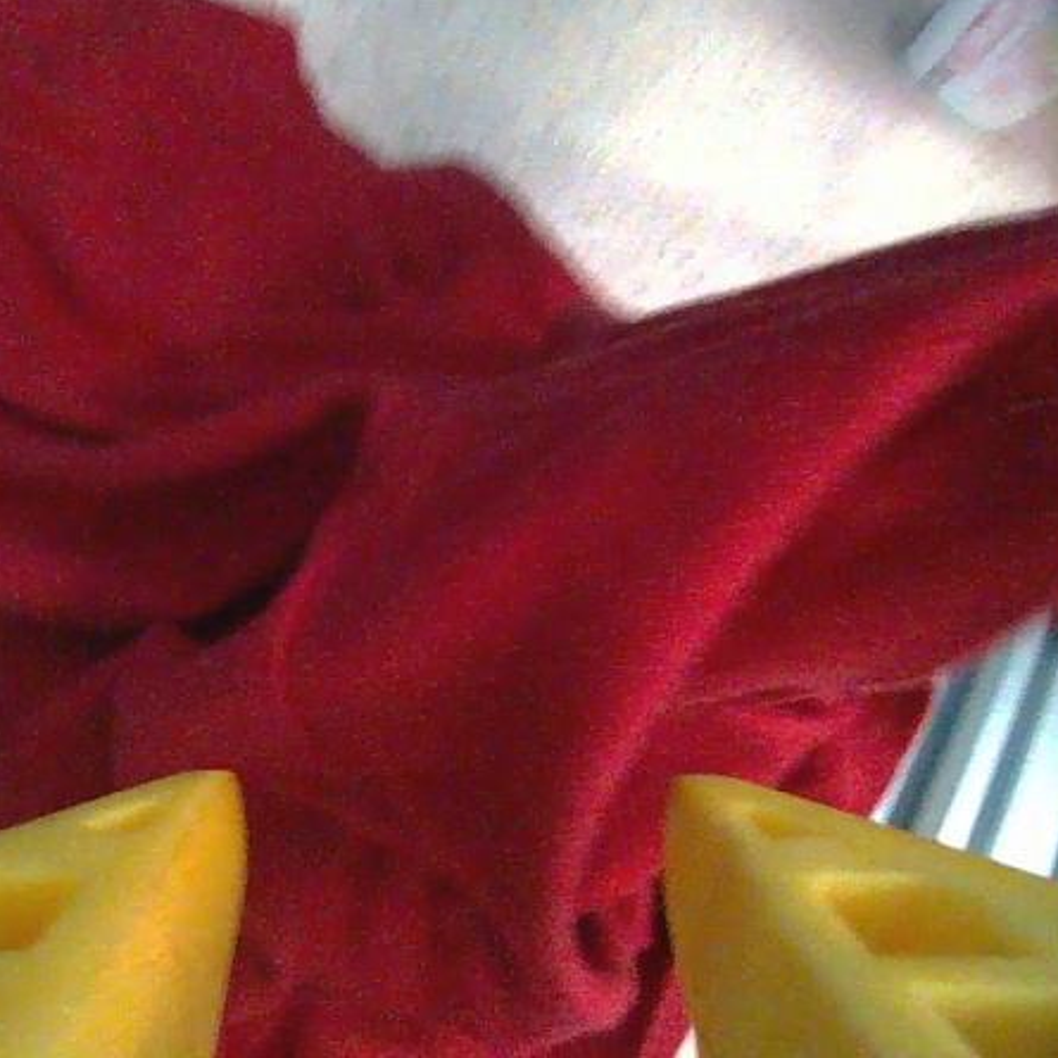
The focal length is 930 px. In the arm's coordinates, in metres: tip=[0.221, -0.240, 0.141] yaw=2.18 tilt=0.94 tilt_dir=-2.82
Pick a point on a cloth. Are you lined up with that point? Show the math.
Cloth: at (139, 433)
Where the gripper would land if lowered straight down: (255, 860)
Gap right in the image ≈ -0.036 m
Gap up in the image ≈ 0.093 m
Image right, in the arm's axes = (cos(yaw), sin(yaw)) = (cos(2.18), sin(2.18)) = (-0.572, 0.820)
Image up, in the arm's axes = (-sin(yaw), cos(yaw)) = (-0.820, -0.572)
Move = gap right · image right + gap up · image up = -0.036 · (-0.572, 0.820) + 0.093 · (-0.820, -0.572) = (-0.056, -0.083) m
New position = tip + move = (0.221, -0.240) + (-0.056, -0.083) = (0.165, -0.323) m
Length of the move = √((-0.056)² + (-0.083)²) = 0.100 m
Lined up (within 0.02 m)? 0.100 ≥ 0.02, so no
